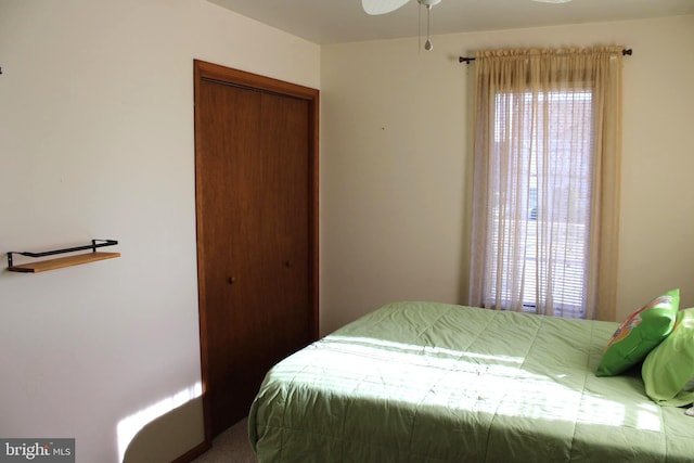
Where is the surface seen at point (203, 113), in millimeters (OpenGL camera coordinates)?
(-789, 649, -2967)

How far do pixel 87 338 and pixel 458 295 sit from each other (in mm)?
2378

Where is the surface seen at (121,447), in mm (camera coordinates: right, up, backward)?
(-1034, -992, -2482)

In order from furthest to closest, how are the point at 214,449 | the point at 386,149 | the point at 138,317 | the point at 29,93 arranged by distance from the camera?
1. the point at 386,149
2. the point at 214,449
3. the point at 138,317
4. the point at 29,93

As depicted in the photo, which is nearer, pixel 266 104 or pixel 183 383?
pixel 183 383

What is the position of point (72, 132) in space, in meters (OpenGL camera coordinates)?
(-1.12, 0.40, -2.20)

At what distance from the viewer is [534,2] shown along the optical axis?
2875 mm

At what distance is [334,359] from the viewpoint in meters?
2.35

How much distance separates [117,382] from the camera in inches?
96.4

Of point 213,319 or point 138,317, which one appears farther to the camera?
point 213,319

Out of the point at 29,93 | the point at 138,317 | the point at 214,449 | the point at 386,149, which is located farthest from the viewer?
the point at 386,149

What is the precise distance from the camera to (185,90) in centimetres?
277

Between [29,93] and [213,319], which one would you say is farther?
[213,319]

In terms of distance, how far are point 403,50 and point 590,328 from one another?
2165 millimetres

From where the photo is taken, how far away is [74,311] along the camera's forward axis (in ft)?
7.30

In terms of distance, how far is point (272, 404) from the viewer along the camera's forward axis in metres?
2.12

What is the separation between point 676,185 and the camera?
319cm

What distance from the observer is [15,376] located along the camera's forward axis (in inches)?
79.3

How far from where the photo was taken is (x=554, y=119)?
335 centimetres

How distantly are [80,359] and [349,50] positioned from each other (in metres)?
2.70

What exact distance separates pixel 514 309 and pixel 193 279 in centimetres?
202

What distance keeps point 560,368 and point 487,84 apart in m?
1.94

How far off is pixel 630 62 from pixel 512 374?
2.14 meters
